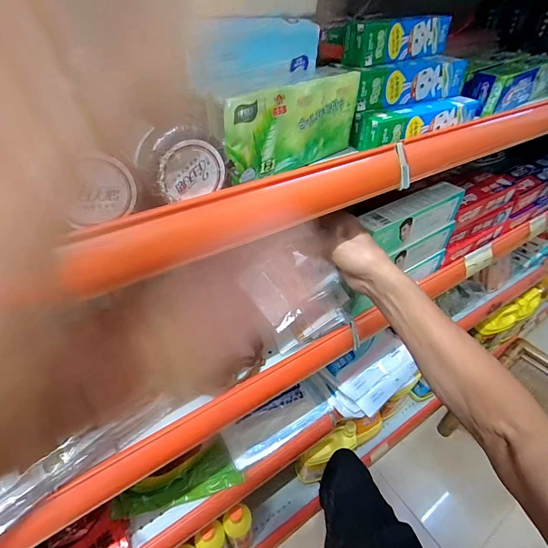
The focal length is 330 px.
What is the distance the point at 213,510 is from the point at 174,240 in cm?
57.6

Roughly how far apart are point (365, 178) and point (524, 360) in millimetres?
1124

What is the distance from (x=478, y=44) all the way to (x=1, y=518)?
99.6 cm

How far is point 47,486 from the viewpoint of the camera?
0.327m

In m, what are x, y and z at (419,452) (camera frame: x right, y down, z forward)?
(0.493, 0.604, 1.127)

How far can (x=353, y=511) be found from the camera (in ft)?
1.899

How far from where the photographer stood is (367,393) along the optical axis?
2.260 ft

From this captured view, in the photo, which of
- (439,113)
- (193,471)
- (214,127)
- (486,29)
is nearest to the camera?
(214,127)

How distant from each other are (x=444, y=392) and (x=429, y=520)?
0.933 meters

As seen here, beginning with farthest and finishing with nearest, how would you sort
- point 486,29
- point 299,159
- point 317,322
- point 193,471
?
1. point 486,29
2. point 193,471
3. point 317,322
4. point 299,159

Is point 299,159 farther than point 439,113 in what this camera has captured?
No

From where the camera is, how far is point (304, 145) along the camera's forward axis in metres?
0.302

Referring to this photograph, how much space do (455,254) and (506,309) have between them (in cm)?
68.3

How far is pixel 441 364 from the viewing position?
0.344 m

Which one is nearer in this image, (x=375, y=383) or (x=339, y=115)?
(x=339, y=115)

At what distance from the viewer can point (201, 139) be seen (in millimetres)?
220

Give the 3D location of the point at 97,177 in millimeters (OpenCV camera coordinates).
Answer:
(-103, -56, 196)

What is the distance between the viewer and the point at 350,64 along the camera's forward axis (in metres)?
0.337

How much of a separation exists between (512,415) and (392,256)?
24.6 centimetres

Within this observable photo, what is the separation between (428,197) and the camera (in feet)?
1.642

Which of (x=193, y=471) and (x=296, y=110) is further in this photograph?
(x=193, y=471)

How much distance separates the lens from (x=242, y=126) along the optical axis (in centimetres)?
24.5

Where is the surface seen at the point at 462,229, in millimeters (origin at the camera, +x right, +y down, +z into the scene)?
(342, -80, 604)
